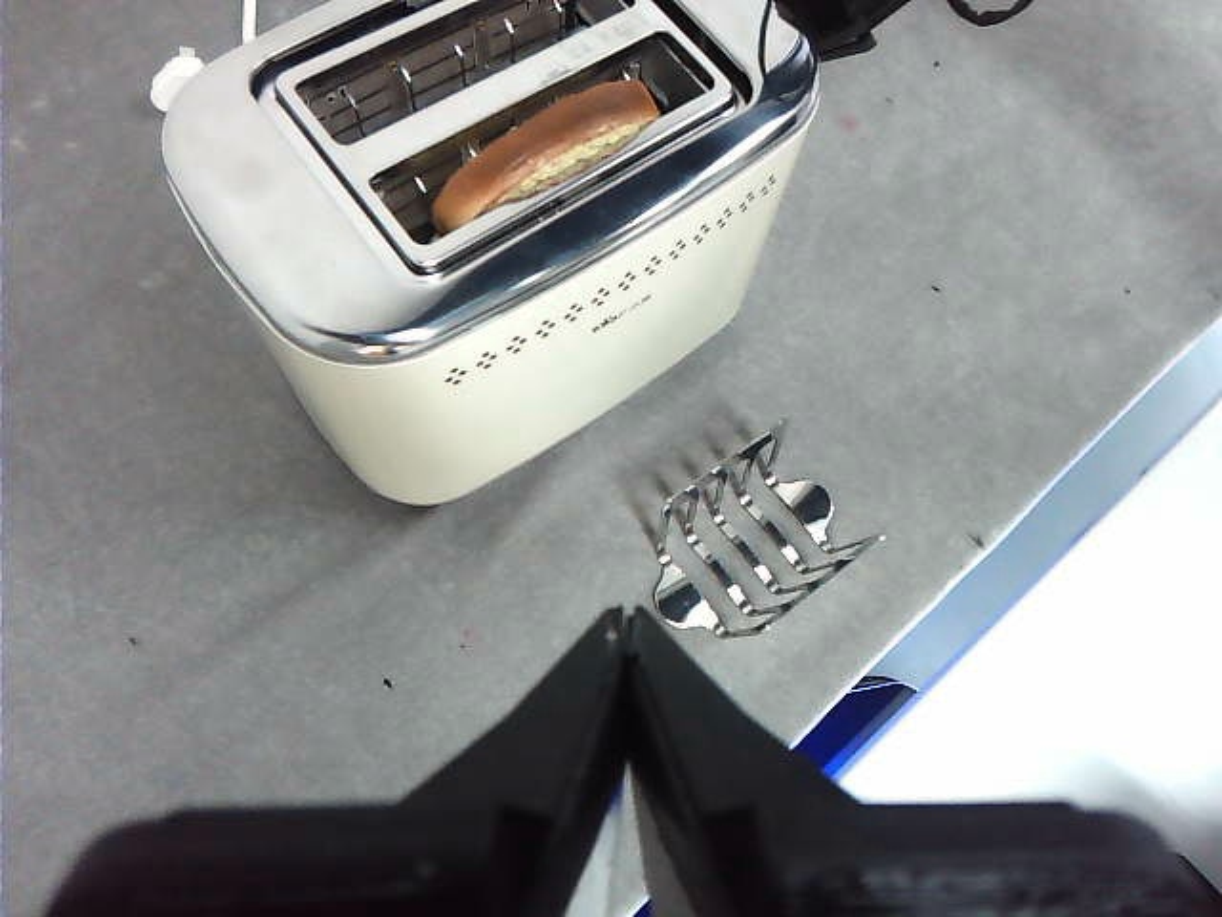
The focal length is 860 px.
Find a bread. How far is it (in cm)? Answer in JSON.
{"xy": [587, 125], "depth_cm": 31.9}
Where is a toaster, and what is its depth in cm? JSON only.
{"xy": [443, 358], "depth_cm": 30.8}
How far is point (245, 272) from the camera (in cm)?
30.0
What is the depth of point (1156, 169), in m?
0.592
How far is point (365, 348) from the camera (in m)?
0.293
